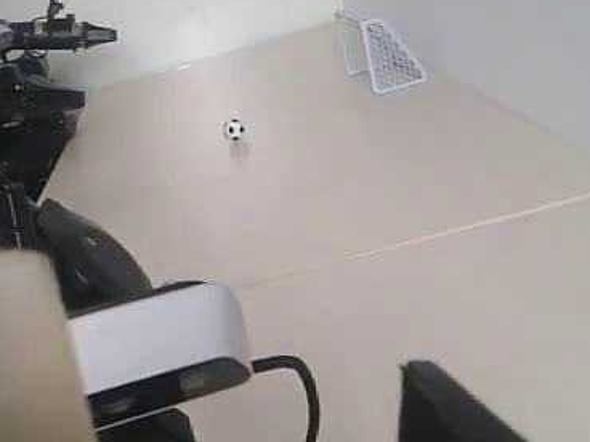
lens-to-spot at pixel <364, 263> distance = 0.78 metres.
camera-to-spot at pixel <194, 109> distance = 1.52 metres.
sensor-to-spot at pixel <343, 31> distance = 1.52 metres.
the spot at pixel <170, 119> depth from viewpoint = 1.50 metres.
